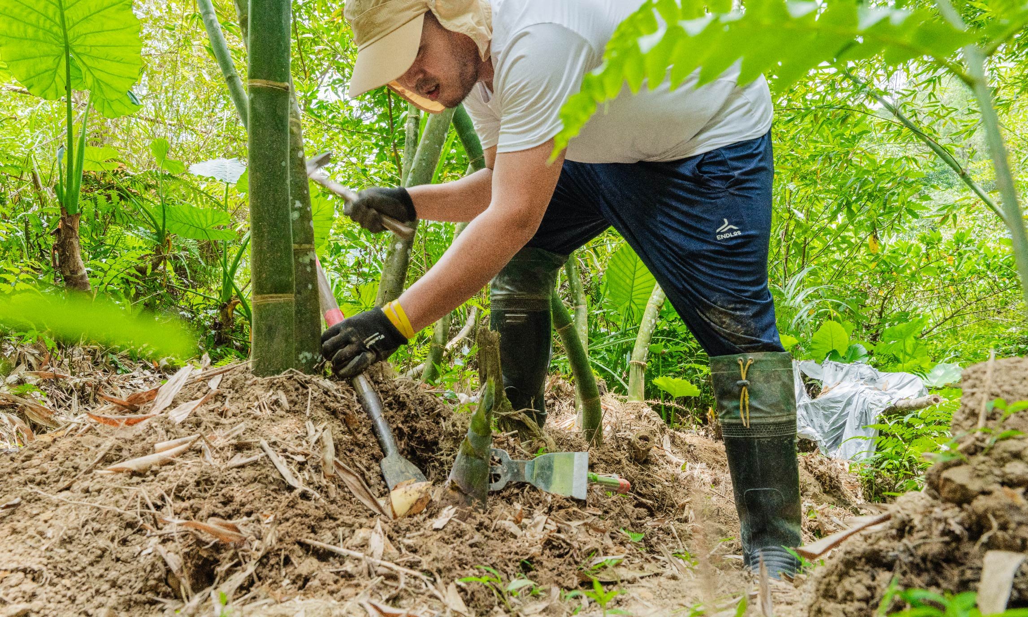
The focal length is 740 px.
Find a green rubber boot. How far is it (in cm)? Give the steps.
Pixel: (762, 453)
Opposite edges: (749, 354), (776, 576)
Size in pixels = √((776 - 749)² + (576 - 354)²) = 224 px
Physical size ≈ 39.1 cm
Depth = focal length × physical size / size in pixels = 740 × 39.1 / 224 = 129.2 cm
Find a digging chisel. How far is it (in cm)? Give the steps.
Pixel: (372, 405)
Opposite edges: (317, 261), (405, 484)
Size in pixels = √((405 - 317)² + (484 - 261)²) = 240 px
Physical size ≈ 41.4 cm
Depth = focal length × physical size / size in pixels = 740 × 41.4 / 240 = 127.7 cm
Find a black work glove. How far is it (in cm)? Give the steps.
Pixel: (360, 342)
Opposite edges: (325, 358), (395, 326)
Size in pixels = √((395 - 325)² + (358 - 326)²) = 77 px
Physical size ≈ 13.6 cm
Depth = focal length × physical size / size in pixels = 740 × 13.6 / 77 = 130.7 cm
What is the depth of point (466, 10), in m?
1.275
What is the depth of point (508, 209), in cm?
123.7
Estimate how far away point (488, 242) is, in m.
1.247
